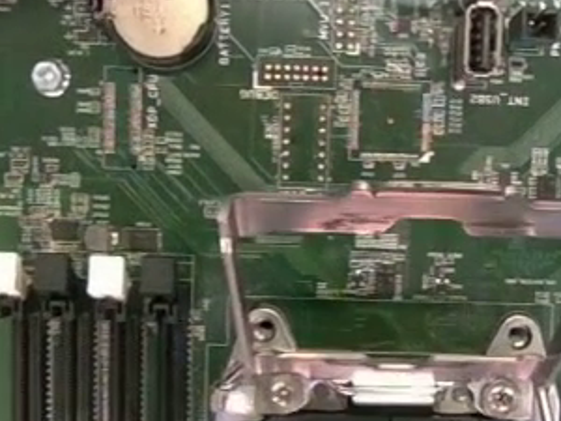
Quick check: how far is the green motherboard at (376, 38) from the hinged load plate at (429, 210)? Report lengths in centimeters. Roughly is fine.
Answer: I get 4 centimeters.
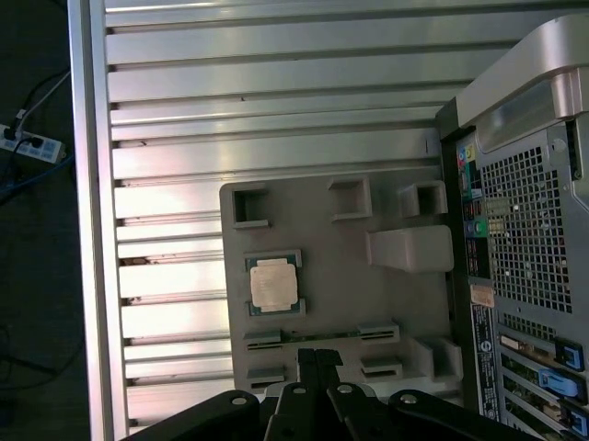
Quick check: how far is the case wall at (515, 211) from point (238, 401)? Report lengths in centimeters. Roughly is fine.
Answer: I get 26 centimeters.
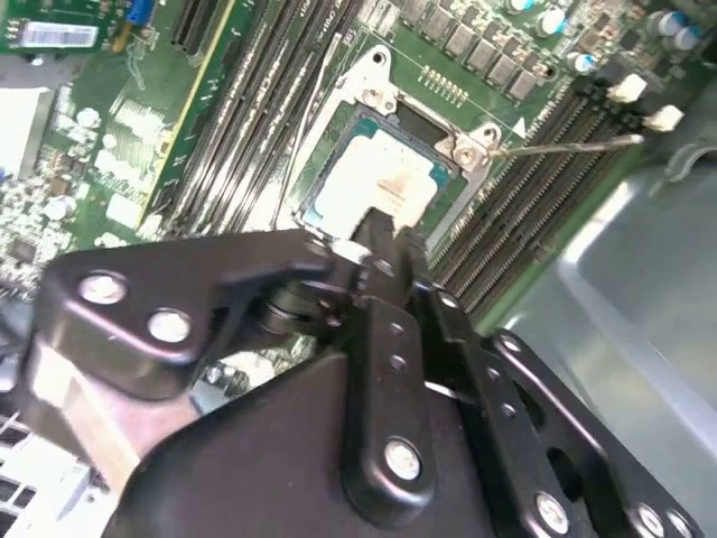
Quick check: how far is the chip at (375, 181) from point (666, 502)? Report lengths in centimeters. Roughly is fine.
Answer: I get 14 centimeters.
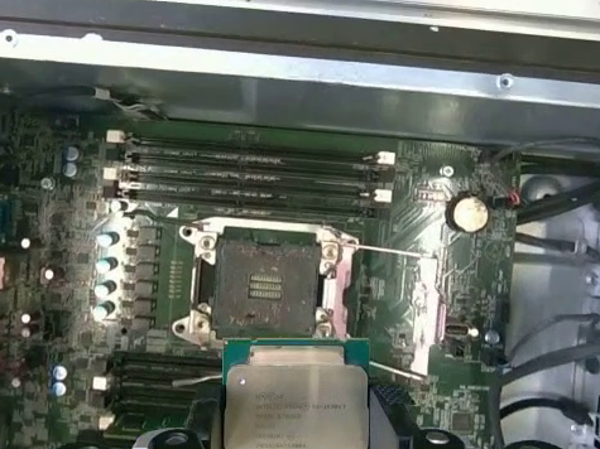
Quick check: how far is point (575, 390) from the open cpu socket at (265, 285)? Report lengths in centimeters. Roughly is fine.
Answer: I get 21 centimeters.
